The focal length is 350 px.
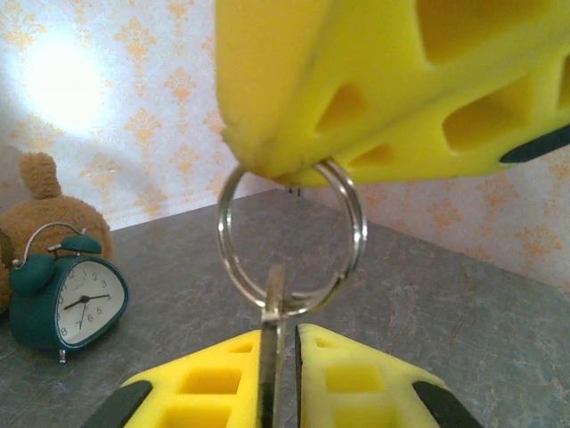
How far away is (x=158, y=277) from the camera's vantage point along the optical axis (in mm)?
441

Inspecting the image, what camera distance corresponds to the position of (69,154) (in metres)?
0.49

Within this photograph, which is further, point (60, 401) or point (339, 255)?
point (339, 255)

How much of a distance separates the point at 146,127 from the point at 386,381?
570 mm

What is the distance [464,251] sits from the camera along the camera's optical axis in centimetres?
59.2

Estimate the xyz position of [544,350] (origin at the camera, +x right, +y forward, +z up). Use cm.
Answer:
(27.0, 35.5, -13.9)

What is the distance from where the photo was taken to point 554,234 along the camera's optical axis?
0.49 metres

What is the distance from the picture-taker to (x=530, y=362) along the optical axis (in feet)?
1.11

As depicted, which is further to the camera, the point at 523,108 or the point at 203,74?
the point at 203,74

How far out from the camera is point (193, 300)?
40.1 cm

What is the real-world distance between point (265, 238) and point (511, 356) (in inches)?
13.79

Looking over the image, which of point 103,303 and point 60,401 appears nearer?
point 60,401

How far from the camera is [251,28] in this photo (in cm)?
3.7

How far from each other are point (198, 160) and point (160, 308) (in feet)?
1.07

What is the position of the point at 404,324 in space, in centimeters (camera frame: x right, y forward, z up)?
(13.6, 38.3, -12.0)

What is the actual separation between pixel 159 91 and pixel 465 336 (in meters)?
0.54

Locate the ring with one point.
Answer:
(356, 224)

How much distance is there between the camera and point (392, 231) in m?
0.62
